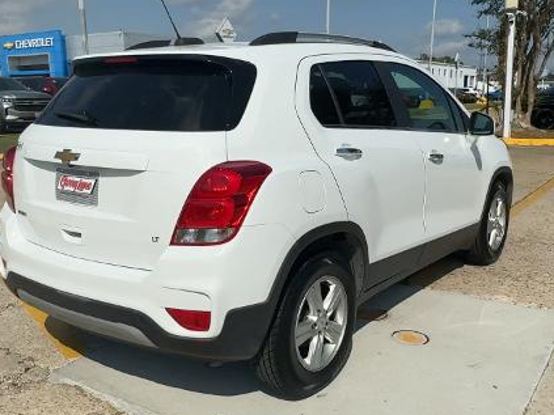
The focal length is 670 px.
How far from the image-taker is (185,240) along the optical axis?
2.79m

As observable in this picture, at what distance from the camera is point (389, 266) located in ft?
12.6

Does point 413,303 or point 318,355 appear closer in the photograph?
point 318,355

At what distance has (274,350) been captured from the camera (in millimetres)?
3040

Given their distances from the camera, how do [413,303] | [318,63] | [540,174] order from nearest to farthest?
[318,63], [413,303], [540,174]

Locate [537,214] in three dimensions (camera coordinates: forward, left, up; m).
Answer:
(7.74, -3.04, -0.08)

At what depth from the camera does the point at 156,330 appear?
2849mm

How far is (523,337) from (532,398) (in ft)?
2.60

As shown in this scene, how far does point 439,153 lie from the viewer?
432cm

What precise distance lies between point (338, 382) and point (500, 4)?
18.1 meters

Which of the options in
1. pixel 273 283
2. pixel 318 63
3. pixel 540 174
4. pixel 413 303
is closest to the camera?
pixel 273 283

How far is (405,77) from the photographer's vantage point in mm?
4333

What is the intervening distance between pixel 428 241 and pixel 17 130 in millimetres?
18482

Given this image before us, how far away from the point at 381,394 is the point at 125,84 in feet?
6.54

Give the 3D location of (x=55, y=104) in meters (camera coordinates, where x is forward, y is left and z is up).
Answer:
(3.63, 1.20, 0.56)

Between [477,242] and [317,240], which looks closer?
[317,240]

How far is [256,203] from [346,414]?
113 centimetres

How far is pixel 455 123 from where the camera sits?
4780 mm

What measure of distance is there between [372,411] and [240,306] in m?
0.89

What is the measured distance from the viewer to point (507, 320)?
4.28 meters

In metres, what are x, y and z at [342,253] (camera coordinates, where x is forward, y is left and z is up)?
(3.40, -0.33, -0.23)

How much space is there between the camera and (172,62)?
3.19 metres
